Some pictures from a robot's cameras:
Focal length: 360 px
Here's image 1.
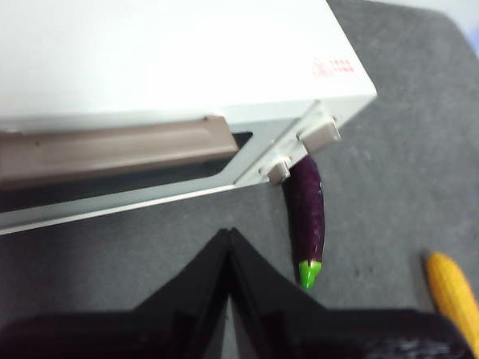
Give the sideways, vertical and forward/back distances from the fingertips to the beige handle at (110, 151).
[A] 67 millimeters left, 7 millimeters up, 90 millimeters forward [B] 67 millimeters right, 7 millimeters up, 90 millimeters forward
A
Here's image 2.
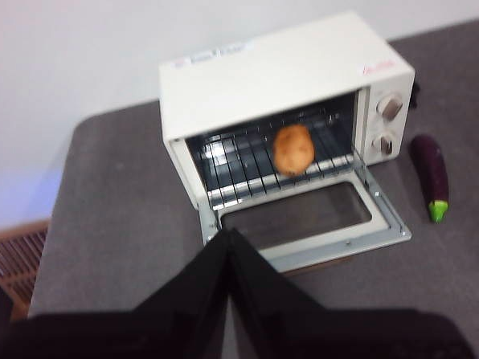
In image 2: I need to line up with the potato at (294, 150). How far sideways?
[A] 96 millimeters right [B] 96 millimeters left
A
